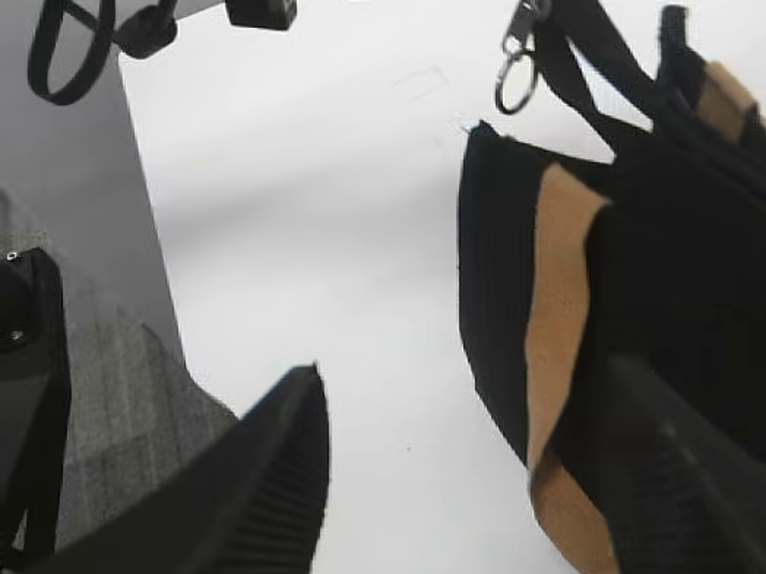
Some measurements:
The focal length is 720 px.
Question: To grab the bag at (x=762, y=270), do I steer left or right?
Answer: right

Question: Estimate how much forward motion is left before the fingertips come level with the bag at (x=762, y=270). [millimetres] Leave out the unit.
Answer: 85

